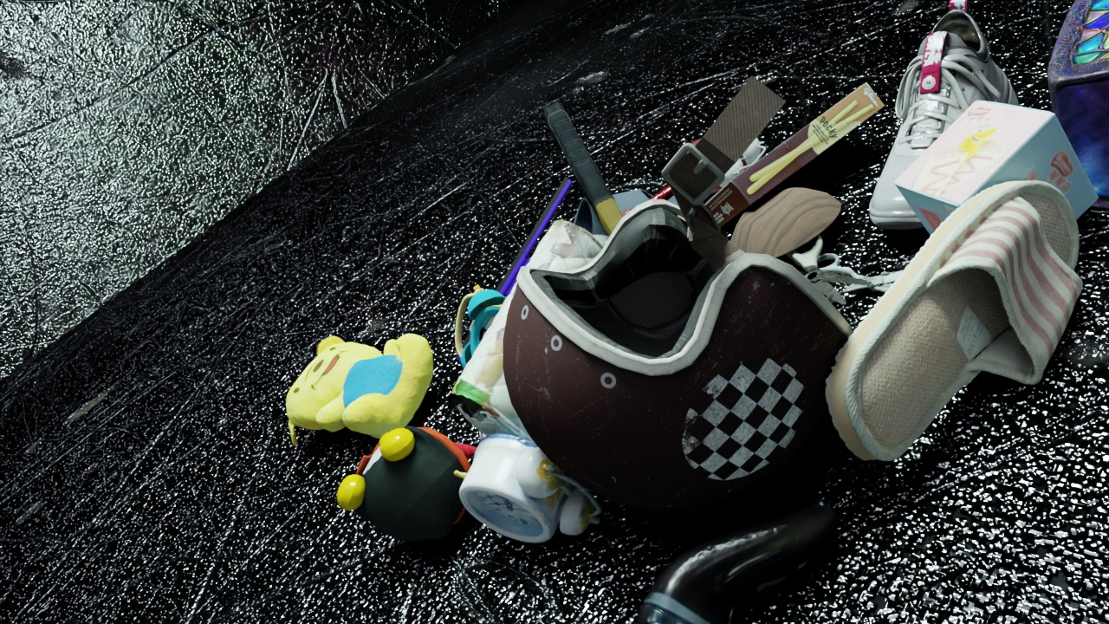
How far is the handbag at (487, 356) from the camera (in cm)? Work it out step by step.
Opposite edges: (566, 220), (483, 434)
Physical size across the view: about 20.1 cm
Apparent size = sqrt((566 - 483)^2 + (434 - 220)^2) = 230 px
Focal length: about 800 px
Distance from the camera = focal length * physical size / apparent size = 800 * 20.1 / 230 = 69.9 cm
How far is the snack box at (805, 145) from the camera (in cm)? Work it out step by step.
Opposite edges: (709, 212), (874, 91)
Physical size across the view: about 22.3 cm
Apparent size = sqrt((874 - 709)^2 + (212 - 91)^2) = 205 px
Distance from the camera = focal length * physical size / apparent size = 800 * 22.3 / 205 = 87.0 cm
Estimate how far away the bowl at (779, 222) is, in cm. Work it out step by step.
Opposite edges: (739, 249), (831, 195)
Physical size across the view: about 10.7 cm
Apparent size = sqrt((831 - 739)^2 + (249 - 195)^2) = 107 px
Distance from the camera = focal length * physical size / apparent size = 800 * 10.7 / 107 = 80.0 cm
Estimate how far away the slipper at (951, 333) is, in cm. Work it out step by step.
Opposite edges: (1064, 195), (854, 455)
Physical size across the view: about 22.1 cm
Apparent size = sqrt((1064 - 854)^2 + (455 - 195)^2) = 334 px
Distance from the camera = focal length * physical size / apparent size = 800 * 22.1 / 334 = 52.9 cm
